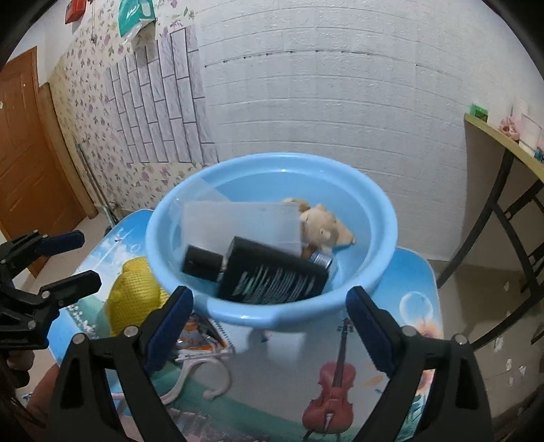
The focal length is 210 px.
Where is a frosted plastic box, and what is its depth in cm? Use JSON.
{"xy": [241, 221], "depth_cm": 18.5}
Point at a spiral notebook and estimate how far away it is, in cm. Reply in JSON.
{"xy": [204, 335], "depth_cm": 17.0}
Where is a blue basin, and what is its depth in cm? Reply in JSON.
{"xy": [272, 306], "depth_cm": 11.7}
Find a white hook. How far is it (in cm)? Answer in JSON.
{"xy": [225, 379], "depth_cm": 15.5}
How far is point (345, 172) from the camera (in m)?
0.245
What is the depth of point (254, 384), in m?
0.152
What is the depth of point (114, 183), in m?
1.129
